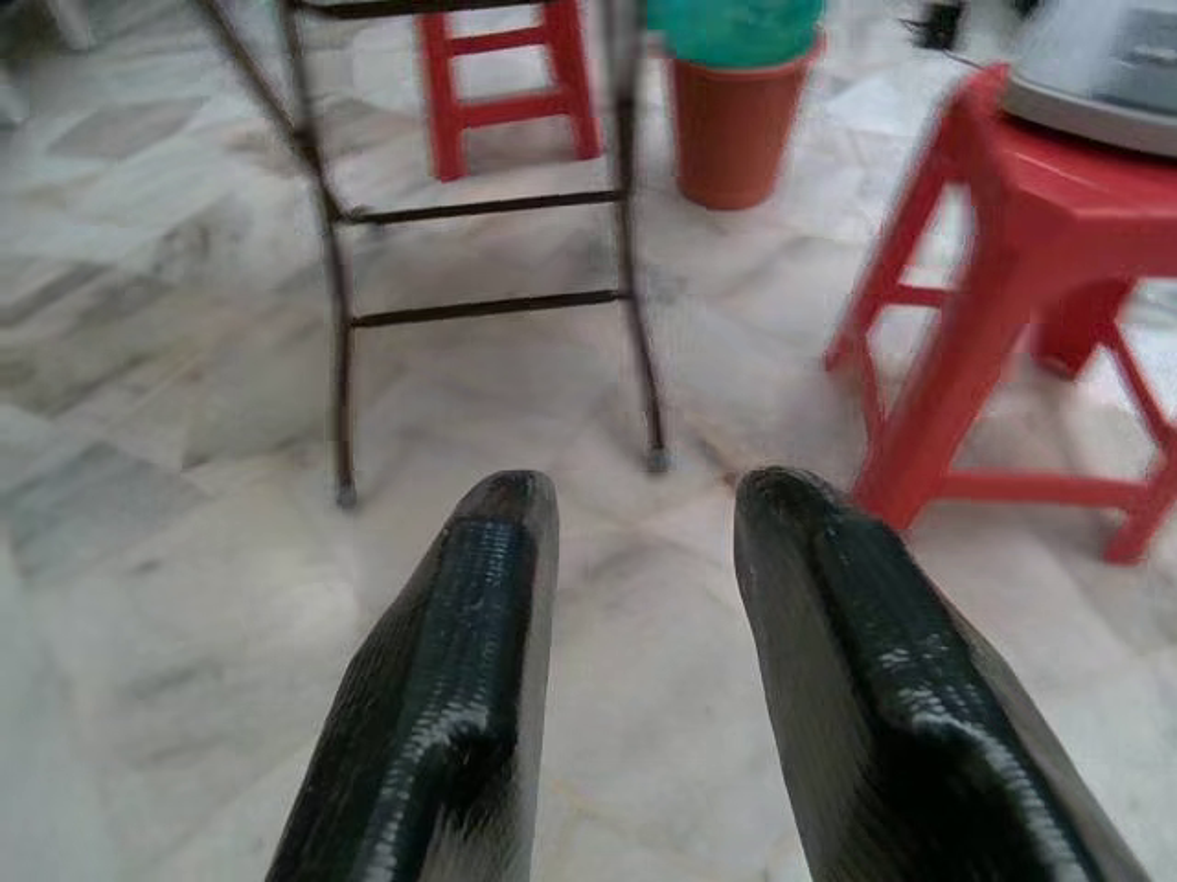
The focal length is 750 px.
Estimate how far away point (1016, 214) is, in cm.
61.0
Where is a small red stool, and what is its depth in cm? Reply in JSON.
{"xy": [1076, 215], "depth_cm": 58.1}
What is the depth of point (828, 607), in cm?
6.7
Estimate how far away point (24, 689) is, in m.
0.864
